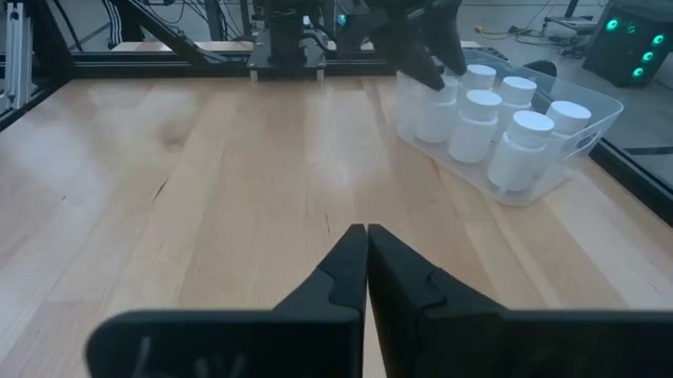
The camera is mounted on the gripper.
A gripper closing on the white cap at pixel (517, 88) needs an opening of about 35 millimetres.
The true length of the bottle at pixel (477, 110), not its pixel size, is 75 millimetres.
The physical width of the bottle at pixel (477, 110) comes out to 38 millimetres.
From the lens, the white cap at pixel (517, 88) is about 370 millimetres away.
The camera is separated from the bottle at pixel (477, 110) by 346 millimetres.
